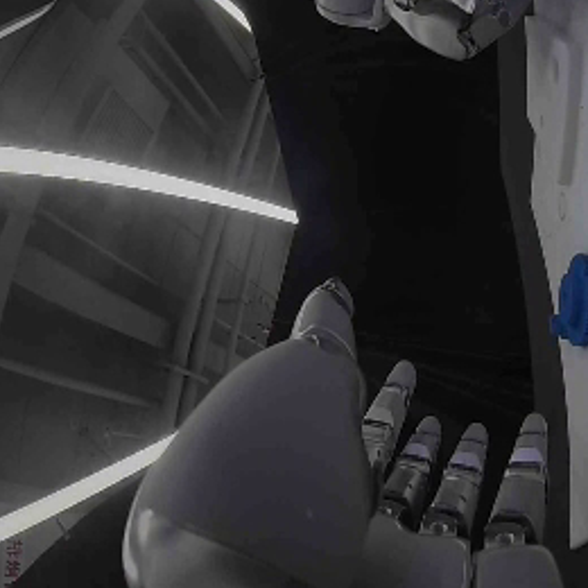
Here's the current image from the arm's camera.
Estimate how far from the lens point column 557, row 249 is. 24.8 centimeters
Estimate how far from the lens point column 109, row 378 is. 216.2 centimeters
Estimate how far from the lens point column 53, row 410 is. 190.4 centimeters
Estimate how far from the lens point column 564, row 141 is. 18.9 centimeters
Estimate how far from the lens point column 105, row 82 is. 190.0 centimeters
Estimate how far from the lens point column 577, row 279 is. 17.1 centimeters
